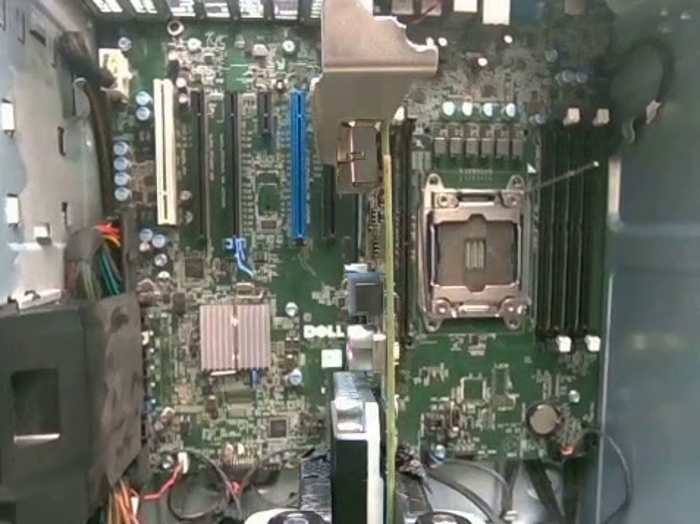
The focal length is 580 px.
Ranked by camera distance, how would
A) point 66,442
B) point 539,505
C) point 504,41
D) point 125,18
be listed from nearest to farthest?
point 66,442
point 125,18
point 504,41
point 539,505

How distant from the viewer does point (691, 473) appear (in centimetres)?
30.5

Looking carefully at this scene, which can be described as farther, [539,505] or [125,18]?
[539,505]

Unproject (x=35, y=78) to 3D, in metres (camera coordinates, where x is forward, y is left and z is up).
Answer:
(0.269, 0.146, 0.085)

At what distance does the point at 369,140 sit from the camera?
5.49 inches

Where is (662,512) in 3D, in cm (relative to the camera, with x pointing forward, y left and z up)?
(32.9, -18.2, -14.6)

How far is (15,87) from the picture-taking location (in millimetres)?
246

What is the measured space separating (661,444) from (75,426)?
317mm

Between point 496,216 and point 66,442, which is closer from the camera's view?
point 66,442

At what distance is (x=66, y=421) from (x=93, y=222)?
14.0cm

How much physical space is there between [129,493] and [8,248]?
0.16 metres

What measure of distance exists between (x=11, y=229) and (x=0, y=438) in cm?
8.5

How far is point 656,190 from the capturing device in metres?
0.35

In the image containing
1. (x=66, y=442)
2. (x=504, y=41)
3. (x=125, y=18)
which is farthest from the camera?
(x=504, y=41)

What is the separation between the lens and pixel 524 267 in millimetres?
391

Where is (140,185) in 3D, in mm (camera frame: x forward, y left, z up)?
(359, 131, 47)

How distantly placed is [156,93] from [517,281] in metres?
0.26

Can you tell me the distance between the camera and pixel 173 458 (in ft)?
1.20

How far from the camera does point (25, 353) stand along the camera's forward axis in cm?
22.4

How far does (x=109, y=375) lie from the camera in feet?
0.91

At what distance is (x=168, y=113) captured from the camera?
1.148 feet

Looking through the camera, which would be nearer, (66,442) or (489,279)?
(66,442)

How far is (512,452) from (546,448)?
24 millimetres
